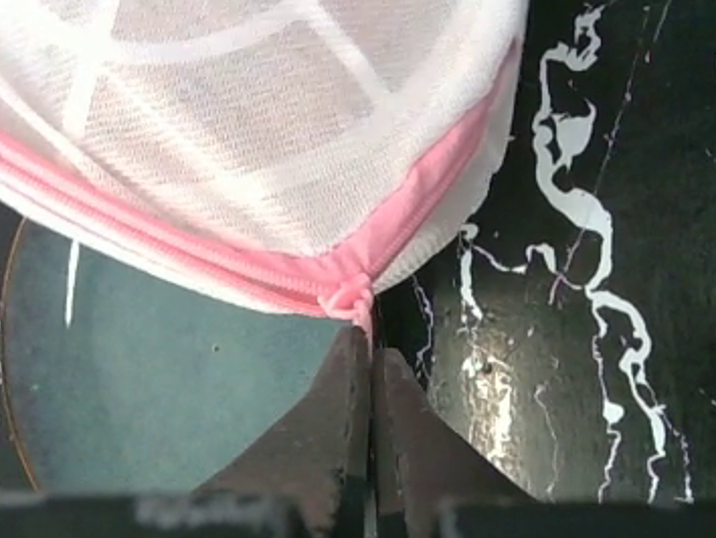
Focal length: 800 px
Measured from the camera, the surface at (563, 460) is 0.275m away.
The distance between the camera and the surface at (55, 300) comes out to 0.389m.
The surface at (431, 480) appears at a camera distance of 0.085m.
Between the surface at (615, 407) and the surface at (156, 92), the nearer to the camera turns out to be the surface at (156, 92).
